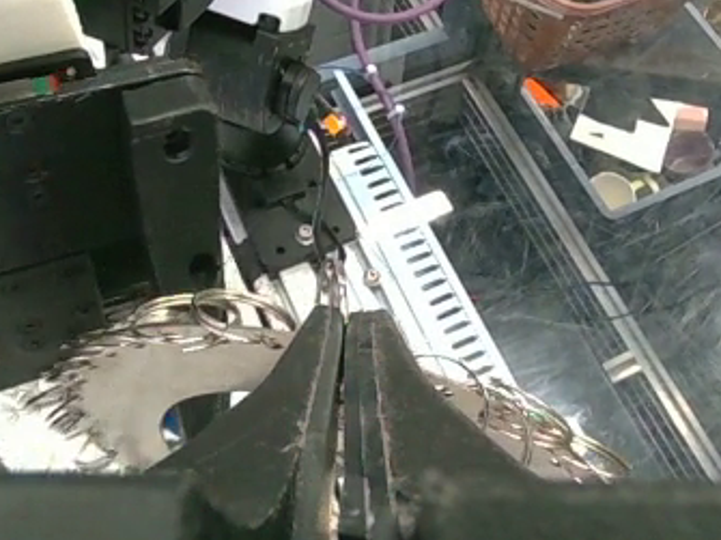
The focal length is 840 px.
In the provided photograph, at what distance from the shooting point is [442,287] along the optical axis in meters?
0.575

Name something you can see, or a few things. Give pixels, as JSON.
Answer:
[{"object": "keyring", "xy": [184, 317]}]

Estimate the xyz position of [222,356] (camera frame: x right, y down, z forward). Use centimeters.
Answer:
(-3.1, 1.9, 19.2)

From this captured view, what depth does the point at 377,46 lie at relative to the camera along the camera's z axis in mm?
664

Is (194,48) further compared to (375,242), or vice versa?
(375,242)

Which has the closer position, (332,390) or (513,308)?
(332,390)

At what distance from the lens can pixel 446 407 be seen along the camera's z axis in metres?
0.098

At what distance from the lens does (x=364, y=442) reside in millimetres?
88

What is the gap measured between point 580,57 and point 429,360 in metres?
0.292

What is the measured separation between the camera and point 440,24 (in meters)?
0.677

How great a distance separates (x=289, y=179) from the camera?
0.591m

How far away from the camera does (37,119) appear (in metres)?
0.175

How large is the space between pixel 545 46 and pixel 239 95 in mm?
300

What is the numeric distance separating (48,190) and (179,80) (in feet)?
0.128

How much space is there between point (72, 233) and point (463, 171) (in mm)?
447

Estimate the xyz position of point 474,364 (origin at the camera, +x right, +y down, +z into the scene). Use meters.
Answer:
(0.075, 0.061, 0.552)

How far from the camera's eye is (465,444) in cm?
8.6

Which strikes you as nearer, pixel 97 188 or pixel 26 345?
pixel 97 188
